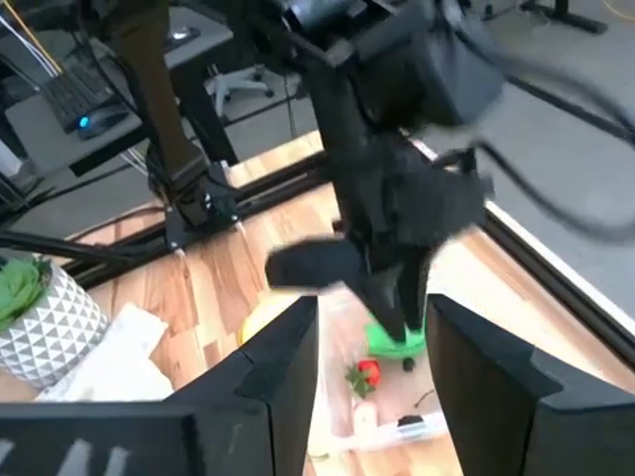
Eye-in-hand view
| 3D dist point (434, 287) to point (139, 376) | 35.7 centimetres |
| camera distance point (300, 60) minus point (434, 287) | -25.3 centimetres |
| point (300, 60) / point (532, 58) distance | 286.8 centimetres |
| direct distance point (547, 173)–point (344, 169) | 186.5 centimetres |
